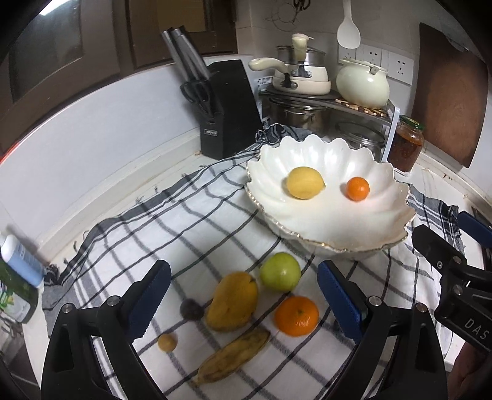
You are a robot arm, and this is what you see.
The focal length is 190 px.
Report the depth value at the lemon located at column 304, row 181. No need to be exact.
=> The camera is 11 inches from the lemon located at column 304, row 181.
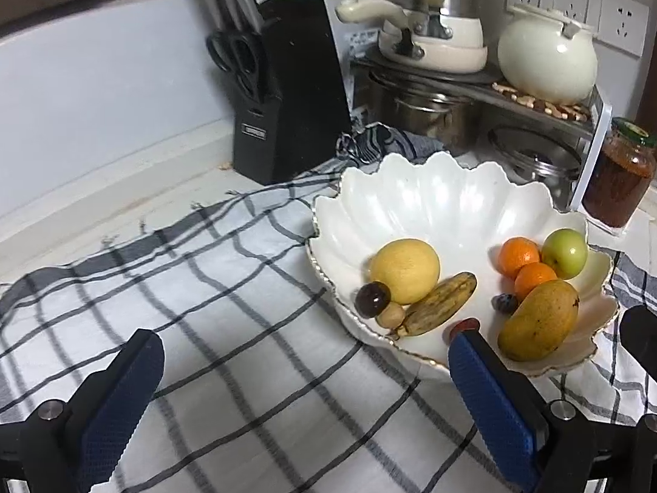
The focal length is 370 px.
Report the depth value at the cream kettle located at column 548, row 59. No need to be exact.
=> The camera is 15 inches from the cream kettle located at column 548, row 59.
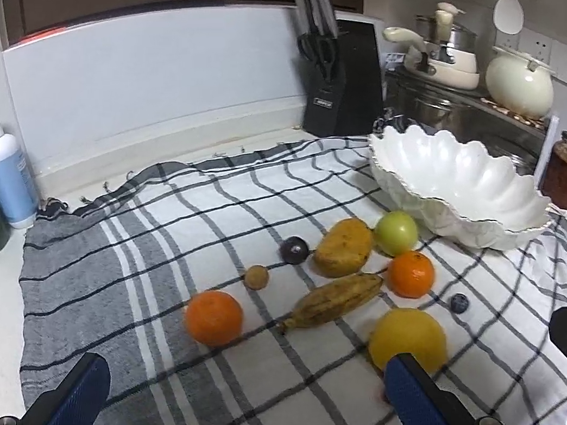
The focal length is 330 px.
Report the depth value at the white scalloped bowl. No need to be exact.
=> The camera is 17 inches from the white scalloped bowl.
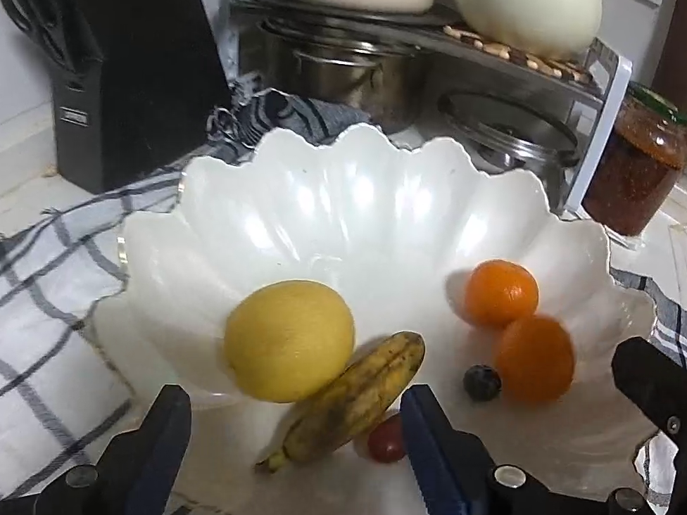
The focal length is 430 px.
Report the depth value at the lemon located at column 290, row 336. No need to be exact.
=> The camera is 7 inches from the lemon located at column 290, row 336.
